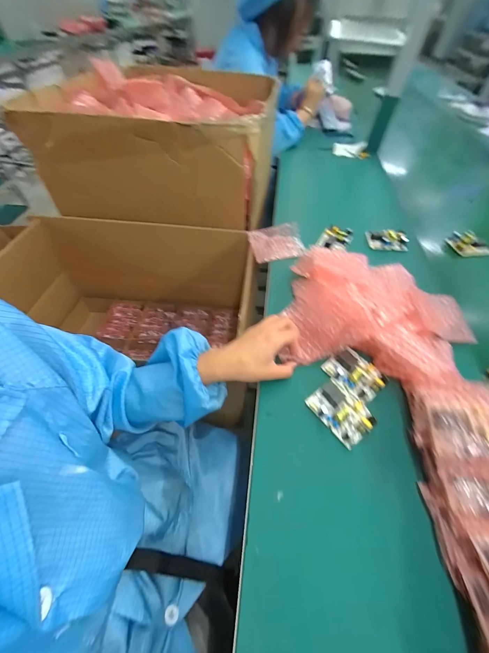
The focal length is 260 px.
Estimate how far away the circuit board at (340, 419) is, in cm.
35.7
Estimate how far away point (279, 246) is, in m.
0.588
